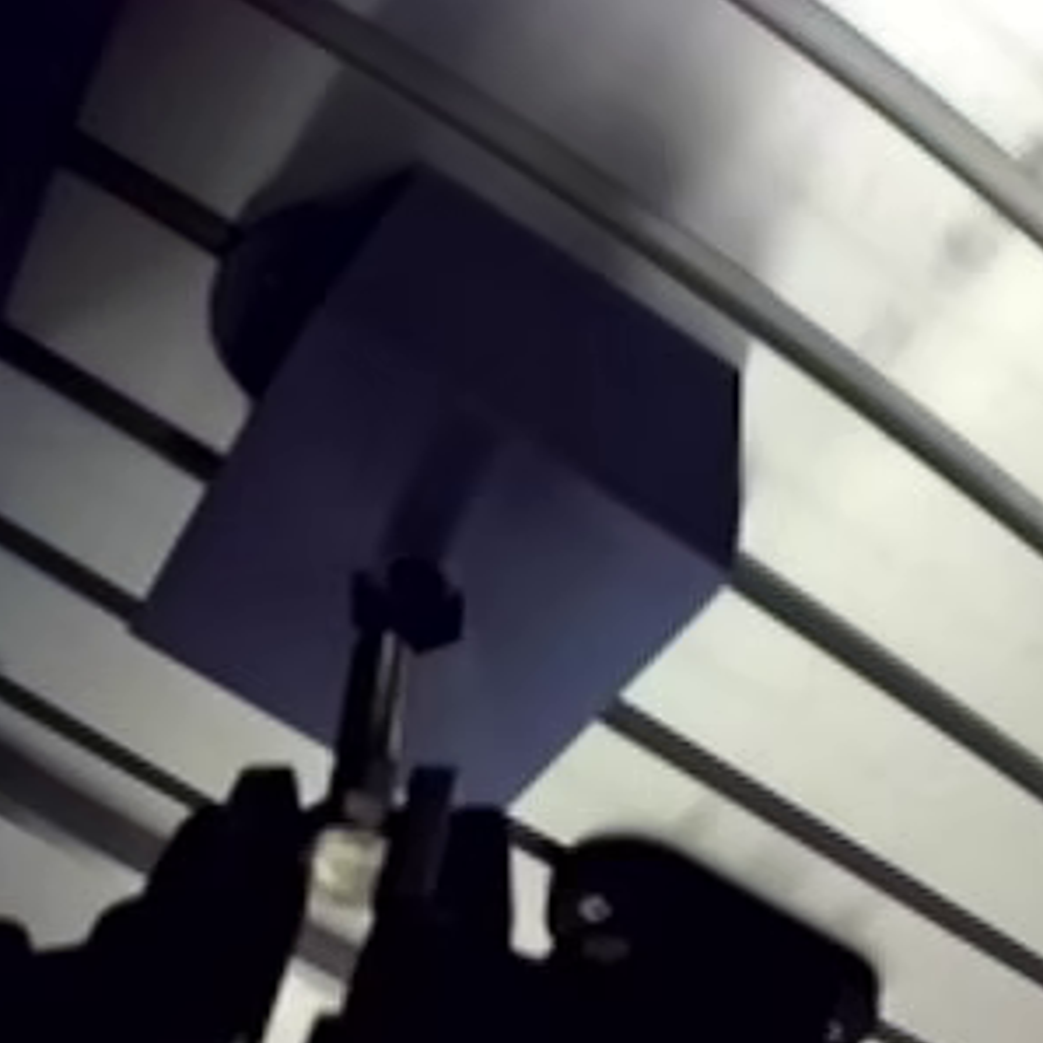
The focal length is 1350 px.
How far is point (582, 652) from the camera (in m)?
0.214
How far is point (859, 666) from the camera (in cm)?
30.2
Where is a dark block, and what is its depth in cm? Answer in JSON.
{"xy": [495, 414], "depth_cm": 19.1}
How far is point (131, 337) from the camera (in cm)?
26.4
